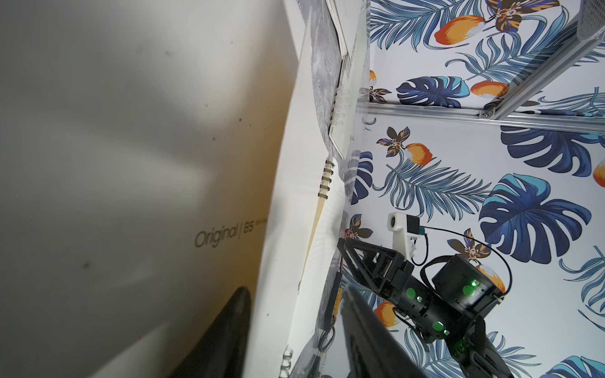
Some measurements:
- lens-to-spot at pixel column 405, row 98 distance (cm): 75.1
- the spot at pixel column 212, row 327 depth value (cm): 7.2
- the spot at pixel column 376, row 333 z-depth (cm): 6.9
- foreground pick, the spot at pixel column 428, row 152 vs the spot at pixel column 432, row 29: spot at pixel column 432, row 29
